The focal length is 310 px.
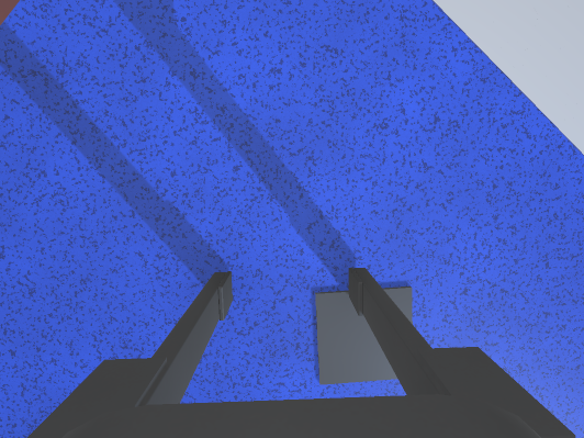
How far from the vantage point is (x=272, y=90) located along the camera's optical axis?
15.4cm

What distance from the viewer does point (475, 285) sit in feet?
0.571

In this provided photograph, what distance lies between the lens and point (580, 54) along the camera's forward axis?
85.6 centimetres

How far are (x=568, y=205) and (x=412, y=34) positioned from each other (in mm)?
127

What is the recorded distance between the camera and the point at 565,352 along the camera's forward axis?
182 millimetres

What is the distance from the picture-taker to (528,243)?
17.2 cm

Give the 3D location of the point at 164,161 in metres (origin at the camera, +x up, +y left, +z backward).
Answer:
(0.030, 0.067, -0.157)

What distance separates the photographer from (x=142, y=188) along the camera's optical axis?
158mm

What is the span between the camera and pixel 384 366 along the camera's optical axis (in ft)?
0.579

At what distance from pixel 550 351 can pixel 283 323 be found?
157 millimetres

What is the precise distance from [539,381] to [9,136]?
321 millimetres

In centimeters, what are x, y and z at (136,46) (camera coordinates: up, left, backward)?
(8.6, 7.8, -14.8)

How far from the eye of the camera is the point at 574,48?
853 mm
